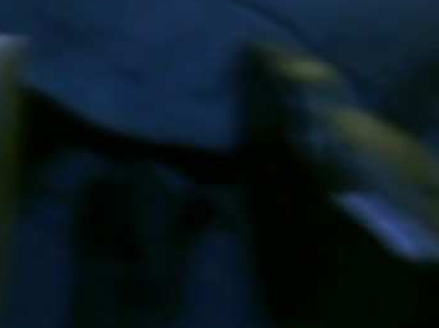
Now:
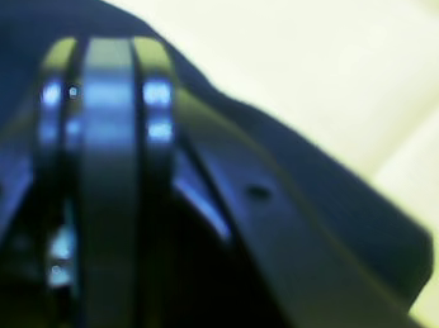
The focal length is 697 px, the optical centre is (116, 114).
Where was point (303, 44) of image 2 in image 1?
out of view
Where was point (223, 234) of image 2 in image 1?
on the gripper
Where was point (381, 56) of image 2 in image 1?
out of view
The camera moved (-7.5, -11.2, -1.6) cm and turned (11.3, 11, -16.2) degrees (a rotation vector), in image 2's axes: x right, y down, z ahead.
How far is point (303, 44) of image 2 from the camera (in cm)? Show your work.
In image 1: out of view, so can't triangulate
Depth by eye ≈ 31.1 cm
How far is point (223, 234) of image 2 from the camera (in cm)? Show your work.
In image 1: it moves with the camera, so can't triangulate
Depth by eye ≈ 8.0 cm
